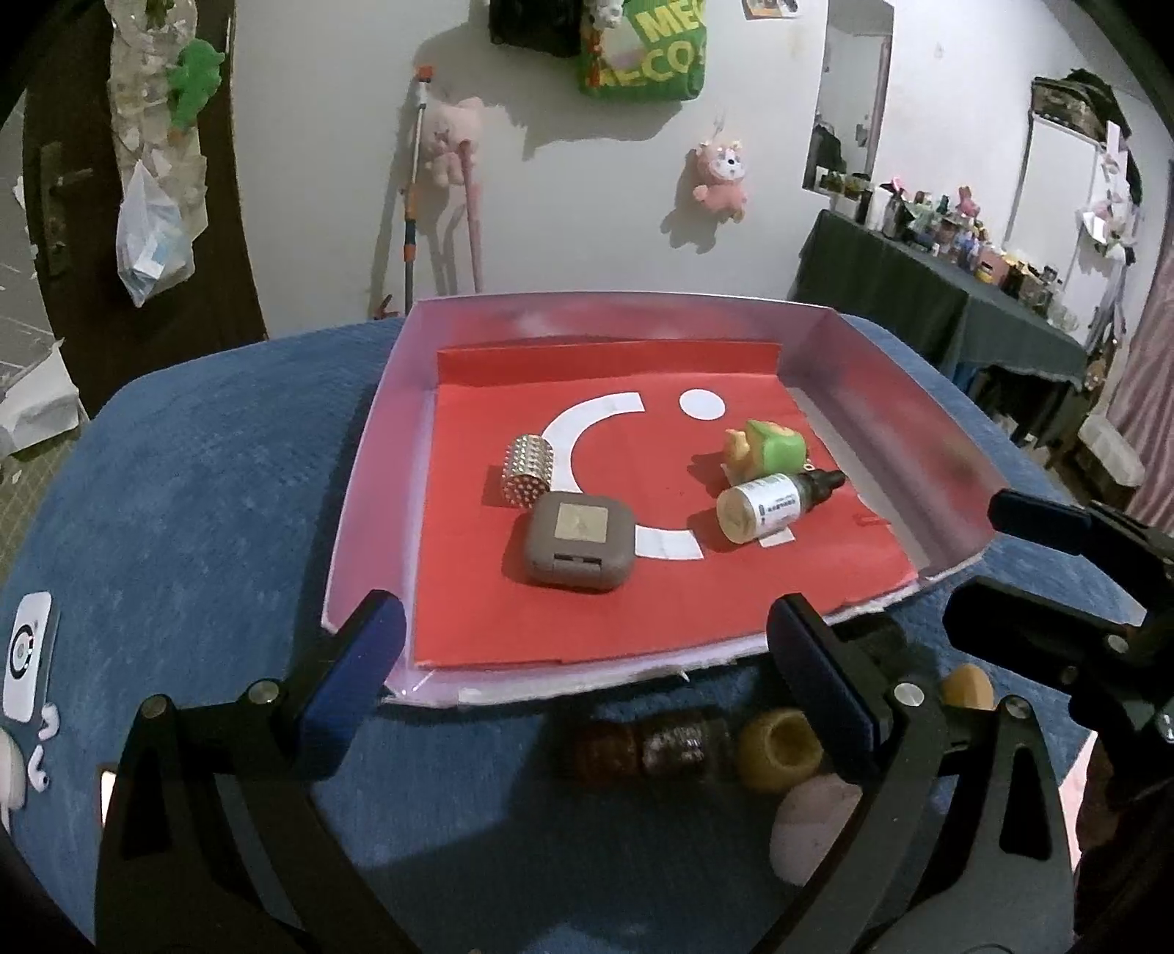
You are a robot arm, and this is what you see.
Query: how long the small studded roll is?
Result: 0.039 m
